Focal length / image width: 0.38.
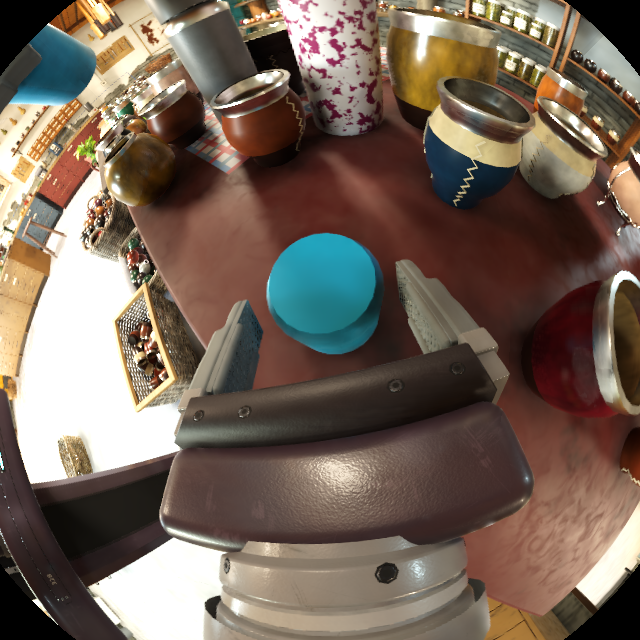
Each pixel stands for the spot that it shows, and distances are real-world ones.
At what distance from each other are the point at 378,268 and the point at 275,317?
0.227 ft

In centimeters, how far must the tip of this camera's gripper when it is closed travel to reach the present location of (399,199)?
15.0

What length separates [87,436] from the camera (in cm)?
117.0

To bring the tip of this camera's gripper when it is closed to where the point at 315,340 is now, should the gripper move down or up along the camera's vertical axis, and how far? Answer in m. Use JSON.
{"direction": "down", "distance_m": 0.025}

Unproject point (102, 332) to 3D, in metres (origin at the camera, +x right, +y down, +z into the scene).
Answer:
(-1.654, 0.095, 1.319)

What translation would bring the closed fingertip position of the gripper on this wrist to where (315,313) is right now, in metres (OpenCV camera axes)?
(-0.005, 0.010, -0.018)

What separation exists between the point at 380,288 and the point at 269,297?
0.067m

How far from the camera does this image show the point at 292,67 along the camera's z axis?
0.236 meters

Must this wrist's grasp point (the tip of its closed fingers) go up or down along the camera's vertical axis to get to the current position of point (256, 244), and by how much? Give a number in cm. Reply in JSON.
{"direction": "up", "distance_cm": 6.4}

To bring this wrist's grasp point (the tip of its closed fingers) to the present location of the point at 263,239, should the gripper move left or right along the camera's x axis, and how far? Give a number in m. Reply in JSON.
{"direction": "left", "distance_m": 0.061}

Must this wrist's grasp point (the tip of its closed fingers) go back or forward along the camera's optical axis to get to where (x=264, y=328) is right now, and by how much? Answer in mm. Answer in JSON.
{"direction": "forward", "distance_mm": 60}

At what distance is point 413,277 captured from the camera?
119 millimetres

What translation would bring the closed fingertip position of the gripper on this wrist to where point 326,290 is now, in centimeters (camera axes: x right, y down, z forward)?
(0.1, -0.3, -1.6)

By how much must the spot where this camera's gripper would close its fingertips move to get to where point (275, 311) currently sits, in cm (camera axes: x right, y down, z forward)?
(-2.9, 0.9, -1.2)

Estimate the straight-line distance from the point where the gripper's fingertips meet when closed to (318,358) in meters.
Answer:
0.064

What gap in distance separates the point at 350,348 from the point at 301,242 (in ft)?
0.272

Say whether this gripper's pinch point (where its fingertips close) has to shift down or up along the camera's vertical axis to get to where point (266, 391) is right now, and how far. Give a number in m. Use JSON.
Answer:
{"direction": "down", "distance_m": 0.035}

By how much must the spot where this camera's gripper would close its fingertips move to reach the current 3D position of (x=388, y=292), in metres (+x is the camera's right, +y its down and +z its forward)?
(0.055, -0.010, 0.047)

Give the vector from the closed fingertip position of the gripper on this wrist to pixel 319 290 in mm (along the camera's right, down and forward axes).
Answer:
(-3, -3, -15)

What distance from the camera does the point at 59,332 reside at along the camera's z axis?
5.043ft
